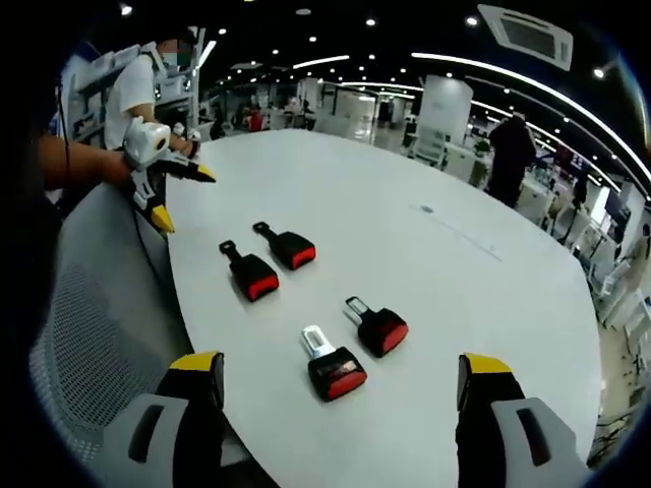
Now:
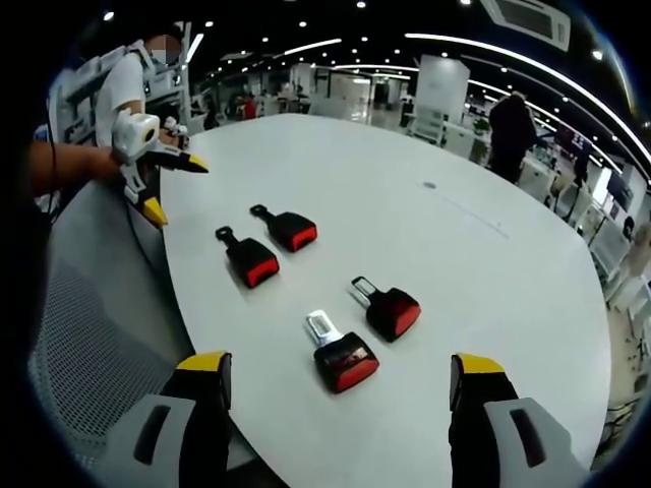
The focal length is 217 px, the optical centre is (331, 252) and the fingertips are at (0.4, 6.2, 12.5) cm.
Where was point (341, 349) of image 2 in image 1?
[332, 361]
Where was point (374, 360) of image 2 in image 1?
[363, 373]
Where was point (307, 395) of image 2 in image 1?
[300, 403]
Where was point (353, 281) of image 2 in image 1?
[347, 300]
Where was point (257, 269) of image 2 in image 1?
[258, 284]
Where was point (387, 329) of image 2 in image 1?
[376, 346]
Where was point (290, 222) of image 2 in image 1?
[290, 241]
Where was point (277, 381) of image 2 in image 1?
[272, 389]
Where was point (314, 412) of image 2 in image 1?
[306, 418]
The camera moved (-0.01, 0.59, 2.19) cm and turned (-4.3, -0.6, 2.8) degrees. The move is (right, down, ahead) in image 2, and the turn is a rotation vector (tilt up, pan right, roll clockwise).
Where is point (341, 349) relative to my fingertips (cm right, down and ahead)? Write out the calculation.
Same point in image 1: (332, 361)
Lens distortion: small
Corrected for the turn = (332, 361) rotated by (4.3, 0.6, -2.8) degrees = (339, 341)
Disparity in y = 341 - 349 = -8 px, too small to triangulate
Depth ≈ 19.2 cm
Right of the camera ≈ 0.9 cm
Down from the camera ≈ 9.2 cm
Offset = (right, down, depth) - fingertips = (0.9, 9.2, 19.2) - (0.4, 6.2, 12.5) = (0.5, 3.0, 6.7) cm
Between the fingers? no
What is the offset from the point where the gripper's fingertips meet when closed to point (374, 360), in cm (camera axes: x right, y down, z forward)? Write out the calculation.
Same point in image 1: (363, 373)
Lens distortion: too large to triangulate
Depth ≈ 18.9 cm
Right of the camera ≈ 4.2 cm
Down from the camera ≈ 10.5 cm
Offset = (right, down, depth) - fingertips = (4.2, 10.5, 18.9) - (0.4, 6.2, 12.5) = (3.8, 4.3, 6.4) cm
Between the fingers? no
